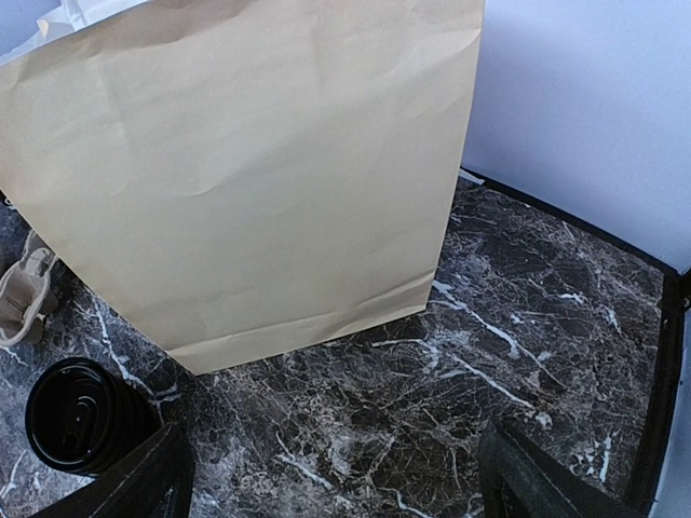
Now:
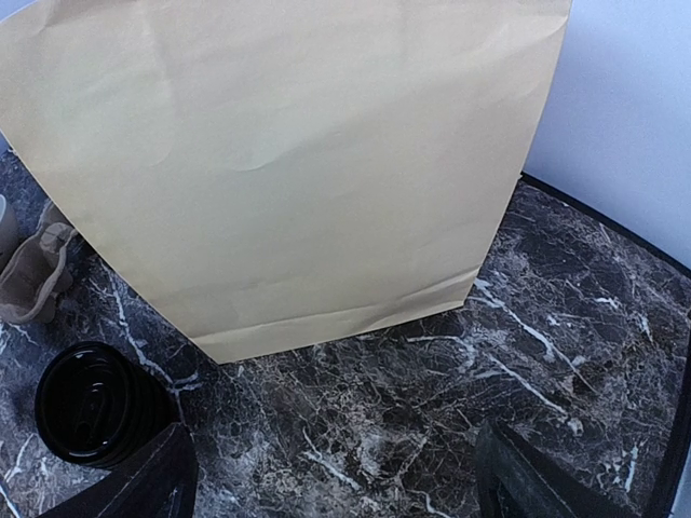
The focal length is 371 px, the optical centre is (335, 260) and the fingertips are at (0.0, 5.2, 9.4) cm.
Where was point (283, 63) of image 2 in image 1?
[216, 100]
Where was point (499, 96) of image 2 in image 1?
[421, 110]
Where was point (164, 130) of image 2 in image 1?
[121, 164]
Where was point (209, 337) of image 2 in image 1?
[183, 349]
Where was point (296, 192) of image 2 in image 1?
[242, 211]
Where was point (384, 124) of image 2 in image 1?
[314, 145]
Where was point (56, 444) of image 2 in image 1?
[46, 455]
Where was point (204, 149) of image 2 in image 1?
[157, 178]
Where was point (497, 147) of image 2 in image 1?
[427, 156]
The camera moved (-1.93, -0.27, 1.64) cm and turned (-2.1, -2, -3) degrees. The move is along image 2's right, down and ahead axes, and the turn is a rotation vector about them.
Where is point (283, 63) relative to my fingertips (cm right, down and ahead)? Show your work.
In image 1: (216, 100)
Lens distortion: too large to triangulate
Estimated depth ≈ 10.1 cm
Right of the camera ≈ -1.6 cm
Down from the camera ≈ -6.0 cm
Offset = (right, down, depth) - fingertips = (-1.6, -6.0, 10.1) - (0.0, 5.2, 9.4) = (-1.6, -11.2, 0.7) cm
Would closing now pinch that exact spot? no
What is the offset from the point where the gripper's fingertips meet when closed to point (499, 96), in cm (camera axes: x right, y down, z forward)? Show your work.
In image 1: (421, 110)
Lens distortion: too large to triangulate
Estimated depth ≈ 12.5 cm
Right of the camera ≈ 6.4 cm
Down from the camera ≈ -6.4 cm
Offset = (right, down, depth) - fingertips = (6.4, -6.4, 12.5) - (0.0, 5.2, 9.4) = (6.4, -11.6, 3.1) cm
Would closing now pinch that exact spot? no
